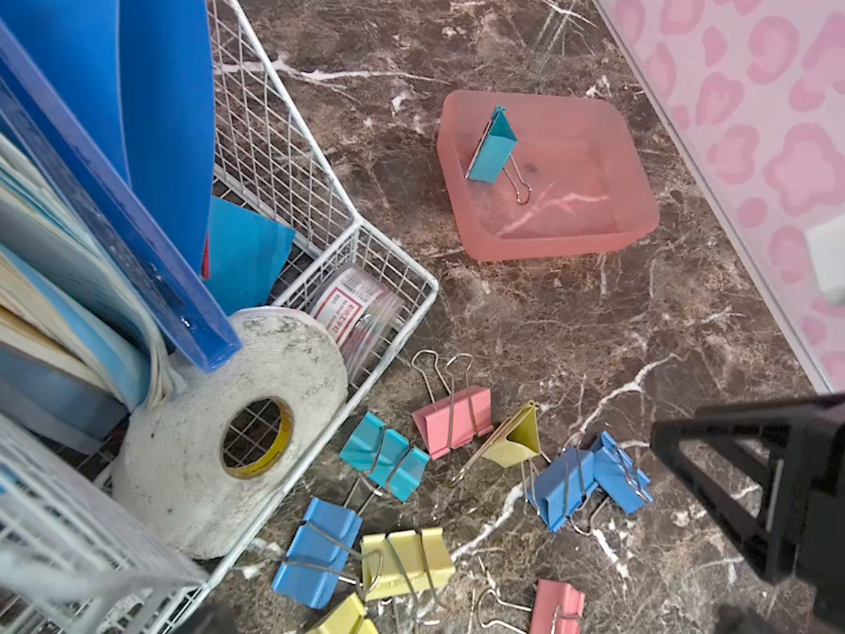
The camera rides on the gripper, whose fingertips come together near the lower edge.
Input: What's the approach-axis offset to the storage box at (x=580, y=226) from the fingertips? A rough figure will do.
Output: Roughly 15 in.
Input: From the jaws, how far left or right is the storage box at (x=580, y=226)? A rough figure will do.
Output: From here, 4 in to the right.
